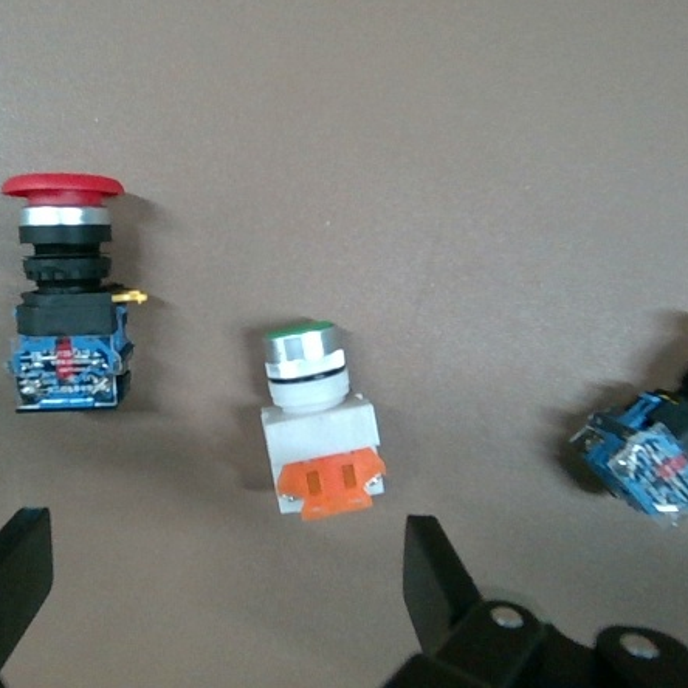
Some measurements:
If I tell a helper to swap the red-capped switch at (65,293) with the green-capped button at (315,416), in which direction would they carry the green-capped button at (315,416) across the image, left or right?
Left

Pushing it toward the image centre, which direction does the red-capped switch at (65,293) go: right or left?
Right

